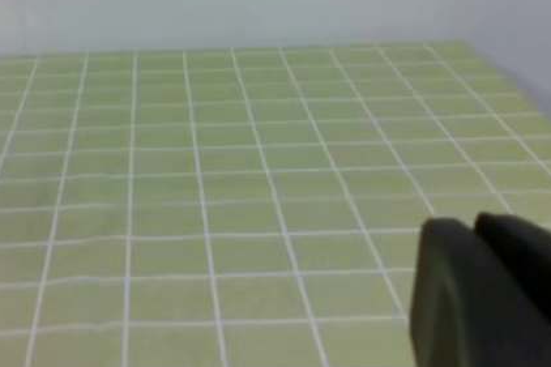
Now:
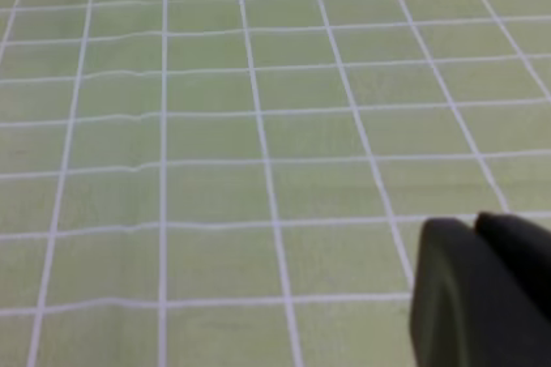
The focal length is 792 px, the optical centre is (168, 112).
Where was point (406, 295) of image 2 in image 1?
out of view
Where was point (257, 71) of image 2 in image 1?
[218, 278]
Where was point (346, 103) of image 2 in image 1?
[304, 315]
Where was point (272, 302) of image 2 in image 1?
out of view
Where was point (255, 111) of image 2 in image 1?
[215, 321]
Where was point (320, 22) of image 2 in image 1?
[278, 228]
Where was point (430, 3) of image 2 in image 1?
[380, 211]
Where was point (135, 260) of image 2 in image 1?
out of view
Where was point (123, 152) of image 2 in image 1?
[84, 365]
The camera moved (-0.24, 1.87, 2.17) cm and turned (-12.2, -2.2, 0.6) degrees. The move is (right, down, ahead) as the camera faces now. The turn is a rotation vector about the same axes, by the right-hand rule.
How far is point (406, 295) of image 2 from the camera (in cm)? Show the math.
Same point in image 1: out of view, so can't triangulate
Estimated depth ≈ 29.3 cm
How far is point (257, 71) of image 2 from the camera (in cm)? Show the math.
Same point in image 1: (218, 278)
Lens distortion: small
Corrected for the turn = (218, 278) rotated by (12.2, 2.2, -0.6) degrees = (248, 107)
Shift in y = 107 - 71 = 36 px
Pixels from centre = 107 - 112 = -5 px
Depth = (focal length × move down - pixels from centre × move ahead) / shift = (792 × 1.87 - (-5) × 2.17) / 36 = (1481.04 - (-10.85)) / 36 = 1491.89 / 36 = 41.4 cm
